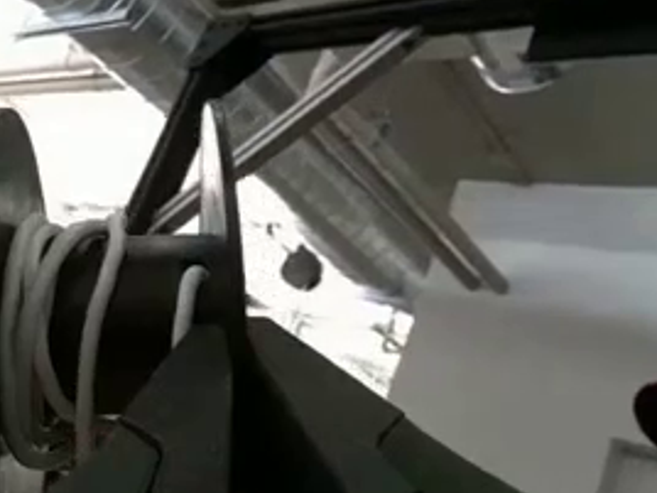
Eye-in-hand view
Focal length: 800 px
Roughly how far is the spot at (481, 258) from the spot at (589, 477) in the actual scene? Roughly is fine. 1.0 metres
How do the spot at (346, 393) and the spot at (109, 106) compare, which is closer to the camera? the spot at (346, 393)
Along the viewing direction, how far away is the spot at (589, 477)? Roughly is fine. 3.5 metres
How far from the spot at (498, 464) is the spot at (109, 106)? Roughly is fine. 2.6 metres
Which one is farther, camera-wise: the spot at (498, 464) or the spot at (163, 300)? the spot at (498, 464)
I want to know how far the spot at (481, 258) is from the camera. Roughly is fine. 3.9 metres
